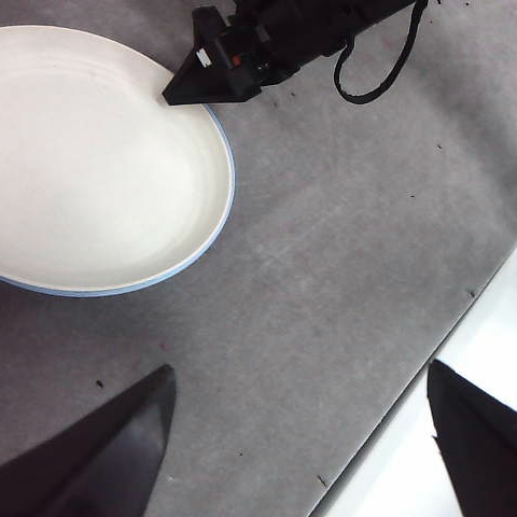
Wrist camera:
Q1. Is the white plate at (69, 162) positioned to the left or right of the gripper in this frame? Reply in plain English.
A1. With the gripper as reference, the white plate sits to the left.

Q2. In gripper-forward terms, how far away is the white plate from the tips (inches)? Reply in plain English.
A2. Along the tool axis, the white plate sits beyond the tool tip by 9.1 in.

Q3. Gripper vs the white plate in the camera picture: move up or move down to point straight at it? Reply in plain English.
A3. To line up on the white plate, the camera view shows the gripper should go up.

